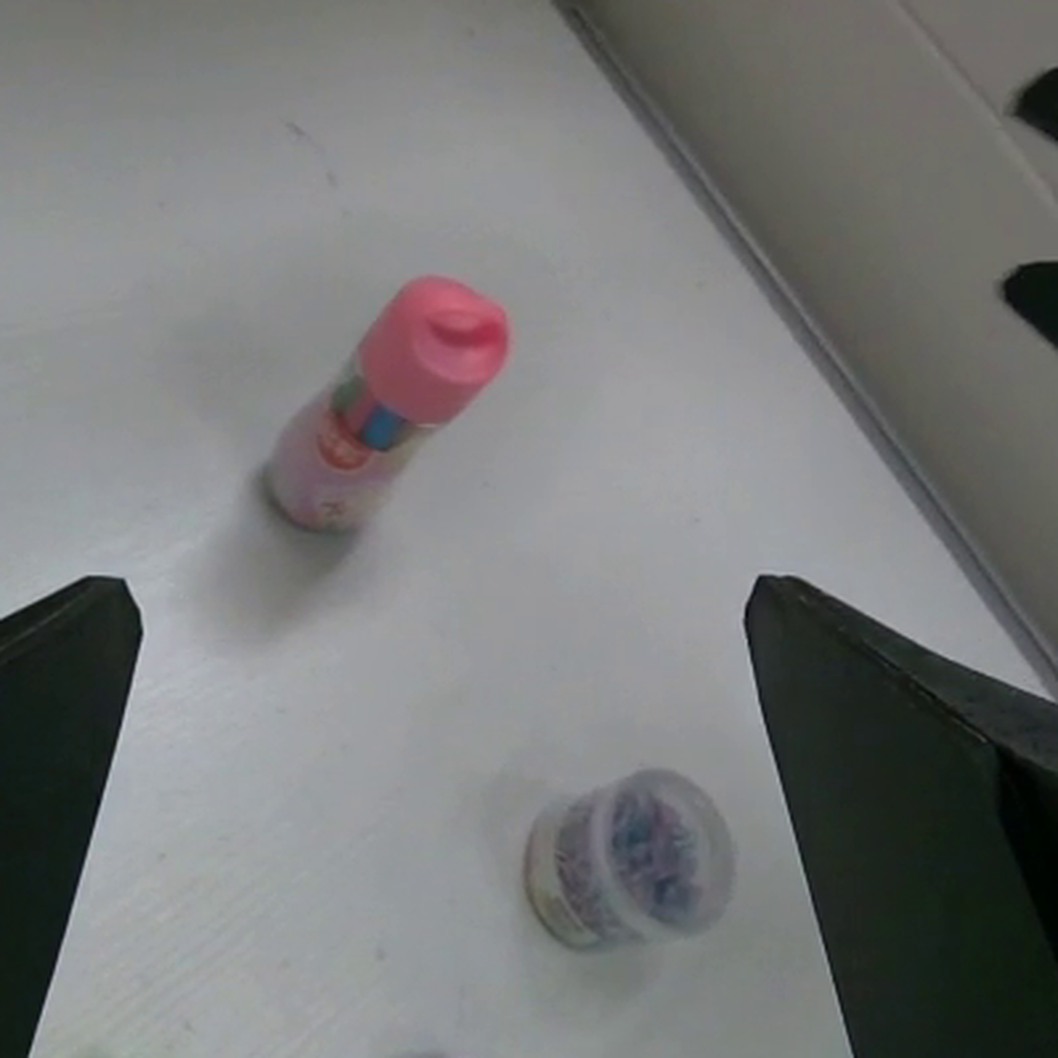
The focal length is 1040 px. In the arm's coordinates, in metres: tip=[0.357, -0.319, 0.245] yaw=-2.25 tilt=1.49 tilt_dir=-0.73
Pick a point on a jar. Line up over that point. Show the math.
Jar: at (627, 857)
Going straight down, the gripper lands at: (108, 904)
Error right in the picture ≈ 0.163 m
Error up in the picture ≈ 0.022 m
Picture right, in the arm's axes = (cos(yaw), sin(yaw)) = (cos(-2.25), sin(-2.25)) = (-0.628, -0.778)
Picture up, in the arm's axes = (-sin(yaw), cos(yaw)) = (0.778, -0.628)
Move = error right × picture right + error up × picture up = 0.163 × (-0.628, -0.778) + 0.022 × (0.778, -0.628) = (-0.085, -0.141) m
Target = tip + move = (0.357, -0.319) + (-0.085, -0.141) = (0.272, -0.460) m
Distance to move = √((-0.085)² + (-0.141)²) = 0.165 m
Lined up before the move (within 0.02 m)? 0.165 ≥ 0.02, so no
